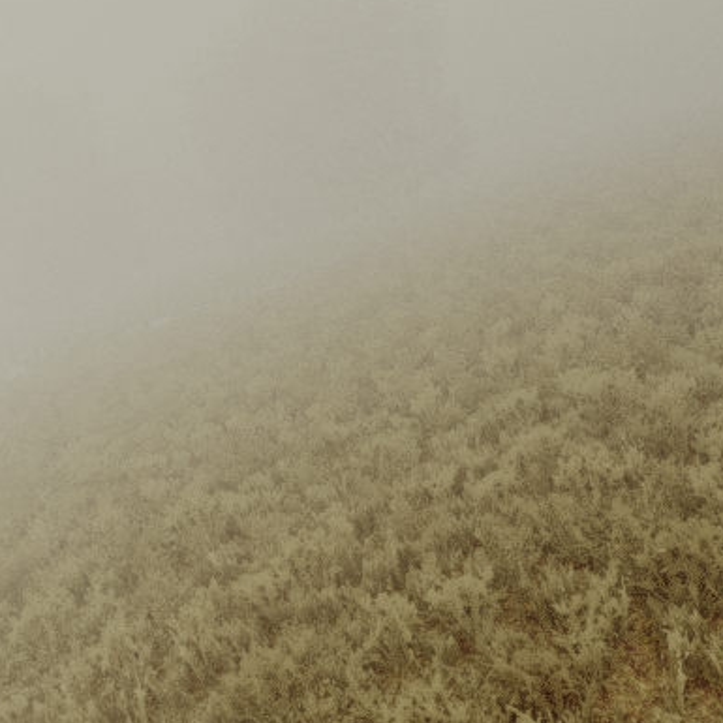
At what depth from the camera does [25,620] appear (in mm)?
6267

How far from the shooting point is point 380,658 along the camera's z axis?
17.3 feet

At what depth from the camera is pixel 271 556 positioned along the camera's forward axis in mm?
6729

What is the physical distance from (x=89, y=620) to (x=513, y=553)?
4.31m

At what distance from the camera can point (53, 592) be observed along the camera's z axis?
6.55 meters

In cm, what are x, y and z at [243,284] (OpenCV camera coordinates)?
(-572, -382, 2812)

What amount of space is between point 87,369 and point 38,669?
1397cm

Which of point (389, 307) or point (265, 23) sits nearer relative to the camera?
point (389, 307)

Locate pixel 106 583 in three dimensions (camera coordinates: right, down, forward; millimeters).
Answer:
(-3006, 2517, 7251)

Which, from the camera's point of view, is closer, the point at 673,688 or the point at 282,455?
the point at 673,688

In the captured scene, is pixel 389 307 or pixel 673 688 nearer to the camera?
pixel 673 688

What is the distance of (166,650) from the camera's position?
6.07 m

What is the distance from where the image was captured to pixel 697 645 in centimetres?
444

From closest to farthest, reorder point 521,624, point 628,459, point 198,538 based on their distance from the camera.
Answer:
point 521,624 → point 628,459 → point 198,538

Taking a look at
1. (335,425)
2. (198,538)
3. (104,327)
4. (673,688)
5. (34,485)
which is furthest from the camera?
(104,327)

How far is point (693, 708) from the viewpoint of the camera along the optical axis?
4.35 meters

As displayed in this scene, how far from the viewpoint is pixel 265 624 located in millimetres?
6176

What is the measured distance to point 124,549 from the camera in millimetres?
7667
